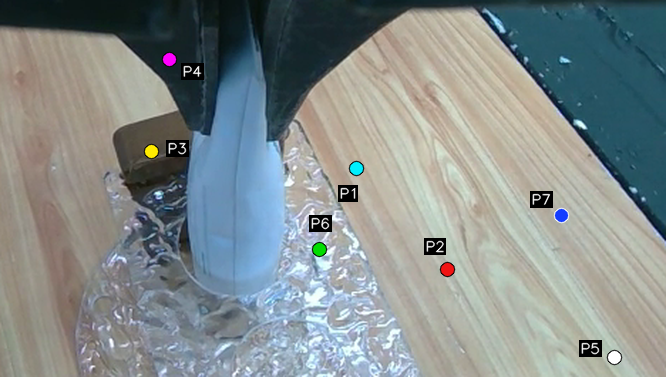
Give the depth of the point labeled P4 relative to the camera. 0.092m
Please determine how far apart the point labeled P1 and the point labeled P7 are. 0.100m
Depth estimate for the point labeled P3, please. 0.204m
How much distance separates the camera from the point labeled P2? 0.289m
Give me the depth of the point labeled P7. 0.312m
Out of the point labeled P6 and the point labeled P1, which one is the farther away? the point labeled P1
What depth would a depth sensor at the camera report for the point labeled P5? 0.279m
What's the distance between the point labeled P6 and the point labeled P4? 0.118m
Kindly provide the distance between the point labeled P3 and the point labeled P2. 0.150m
